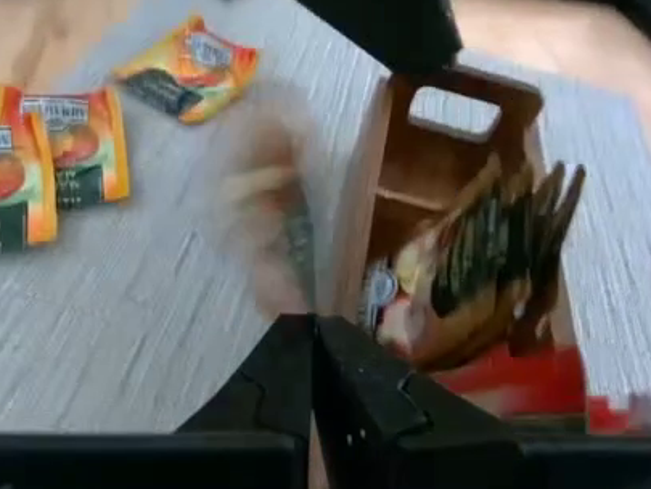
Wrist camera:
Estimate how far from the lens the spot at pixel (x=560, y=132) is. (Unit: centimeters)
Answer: 35.6 centimeters
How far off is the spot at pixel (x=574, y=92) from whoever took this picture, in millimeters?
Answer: 397 millimeters
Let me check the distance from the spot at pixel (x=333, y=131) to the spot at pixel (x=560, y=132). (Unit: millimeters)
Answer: 155 millimeters
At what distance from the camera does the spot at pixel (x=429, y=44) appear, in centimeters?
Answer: 12.8 centimeters
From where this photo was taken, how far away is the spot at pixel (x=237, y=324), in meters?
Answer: 0.205 meters
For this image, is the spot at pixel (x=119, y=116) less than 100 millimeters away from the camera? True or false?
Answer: false
